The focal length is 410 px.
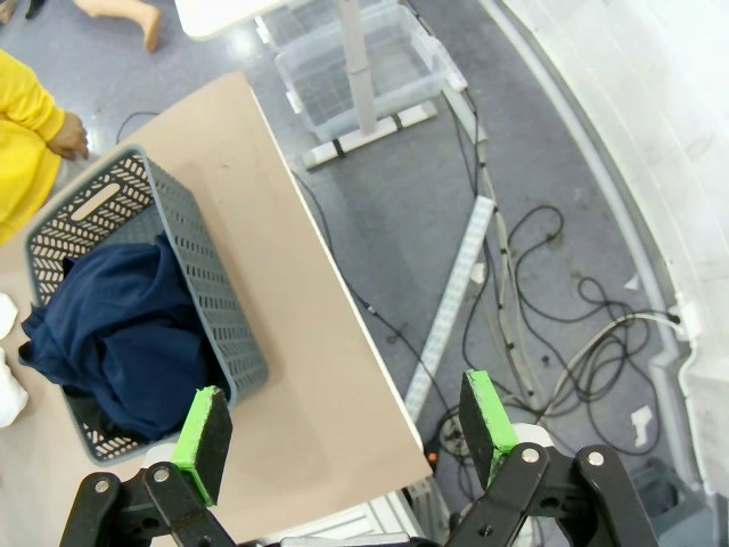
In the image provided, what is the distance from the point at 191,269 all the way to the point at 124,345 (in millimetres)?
108

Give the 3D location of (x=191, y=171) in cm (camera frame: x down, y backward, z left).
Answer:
(-15.2, -51.1, 23.0)

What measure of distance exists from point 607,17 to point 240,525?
147.4 centimetres

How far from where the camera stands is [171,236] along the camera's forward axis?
36.9 cm

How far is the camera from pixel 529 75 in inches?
53.49

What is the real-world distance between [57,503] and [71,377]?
41.0 centimetres

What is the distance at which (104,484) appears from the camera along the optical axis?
0.271 feet

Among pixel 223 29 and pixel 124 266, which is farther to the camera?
pixel 223 29

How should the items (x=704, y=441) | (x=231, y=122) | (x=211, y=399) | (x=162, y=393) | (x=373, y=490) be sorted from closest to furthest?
(x=211, y=399), (x=162, y=393), (x=373, y=490), (x=231, y=122), (x=704, y=441)

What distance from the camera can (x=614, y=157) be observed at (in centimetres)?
123.7

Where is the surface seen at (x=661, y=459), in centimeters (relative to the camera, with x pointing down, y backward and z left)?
(66.9, -119.4, -113.9)

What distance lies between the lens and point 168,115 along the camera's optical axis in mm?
524

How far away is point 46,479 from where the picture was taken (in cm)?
50.3

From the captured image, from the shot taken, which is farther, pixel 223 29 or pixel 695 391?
pixel 695 391

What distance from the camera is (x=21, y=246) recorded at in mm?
539

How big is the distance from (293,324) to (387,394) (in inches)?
5.38

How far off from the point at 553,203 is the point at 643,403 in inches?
31.70

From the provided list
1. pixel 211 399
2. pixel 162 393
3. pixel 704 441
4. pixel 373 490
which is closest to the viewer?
pixel 211 399

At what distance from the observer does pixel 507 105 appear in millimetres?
1361

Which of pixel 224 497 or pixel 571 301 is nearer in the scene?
pixel 224 497

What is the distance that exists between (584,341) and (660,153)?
67.3 centimetres

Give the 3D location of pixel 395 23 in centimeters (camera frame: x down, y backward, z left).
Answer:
(-101.1, -138.4, -12.4)

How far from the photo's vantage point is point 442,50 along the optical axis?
50.38 inches
